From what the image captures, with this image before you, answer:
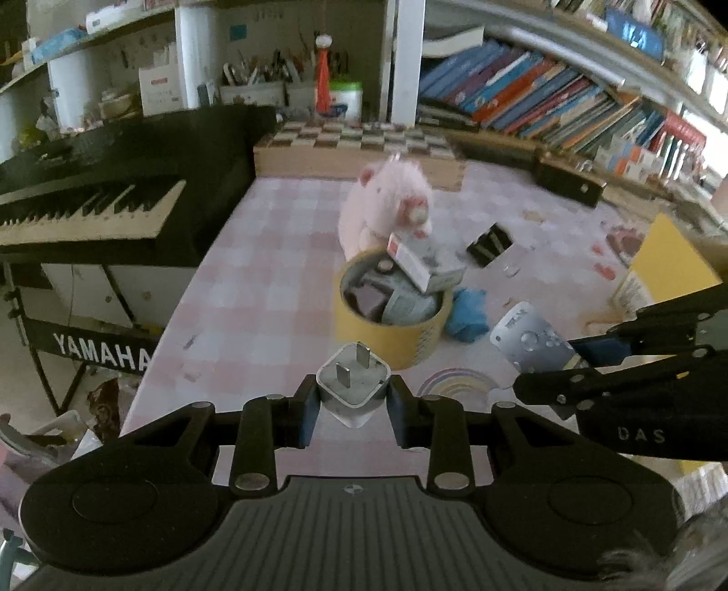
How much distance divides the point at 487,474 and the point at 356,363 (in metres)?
0.119

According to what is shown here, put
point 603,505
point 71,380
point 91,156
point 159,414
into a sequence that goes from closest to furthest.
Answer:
1. point 603,505
2. point 159,414
3. point 91,156
4. point 71,380

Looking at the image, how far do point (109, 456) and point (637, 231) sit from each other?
0.688 metres

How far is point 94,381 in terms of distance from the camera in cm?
93.3

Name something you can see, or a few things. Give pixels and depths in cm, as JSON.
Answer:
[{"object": "black binder clip", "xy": [489, 243], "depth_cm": 30.1}, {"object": "white plug adapter", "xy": [353, 380], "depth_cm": 13.7}, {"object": "small box", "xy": [423, 262], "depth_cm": 22.4}, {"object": "pink plush toy", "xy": [387, 205], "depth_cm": 23.8}, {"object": "pink checked tablecloth", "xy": [255, 282], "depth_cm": 29.0}, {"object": "blue cloth", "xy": [469, 314], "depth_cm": 24.2}]

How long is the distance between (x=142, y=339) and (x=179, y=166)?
0.479 m

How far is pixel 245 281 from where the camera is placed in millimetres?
290

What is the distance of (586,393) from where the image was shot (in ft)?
0.388

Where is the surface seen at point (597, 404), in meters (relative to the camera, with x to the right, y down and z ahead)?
(0.097, 0.040, 0.104)

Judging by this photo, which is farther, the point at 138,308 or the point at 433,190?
the point at 138,308

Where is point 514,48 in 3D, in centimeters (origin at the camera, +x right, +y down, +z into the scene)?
(30.5, -47.5, 44.9)

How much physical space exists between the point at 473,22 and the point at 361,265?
66.0 centimetres

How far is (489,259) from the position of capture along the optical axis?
0.311 m

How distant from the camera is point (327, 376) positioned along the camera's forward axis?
136mm

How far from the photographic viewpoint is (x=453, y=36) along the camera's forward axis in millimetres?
426

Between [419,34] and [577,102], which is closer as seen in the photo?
[419,34]

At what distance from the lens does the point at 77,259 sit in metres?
0.342

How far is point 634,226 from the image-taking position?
44.3 centimetres
